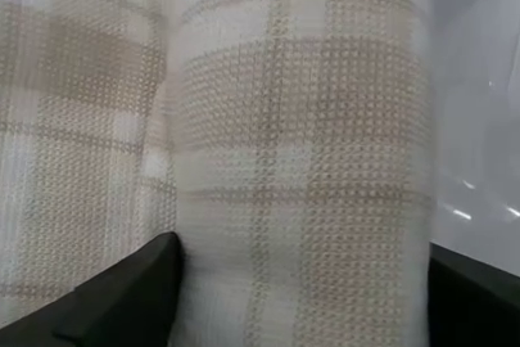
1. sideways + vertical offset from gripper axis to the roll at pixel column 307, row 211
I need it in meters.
right by 0.002 m, up by 0.023 m
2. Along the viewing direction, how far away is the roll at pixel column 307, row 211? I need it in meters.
roughly 0.082 m
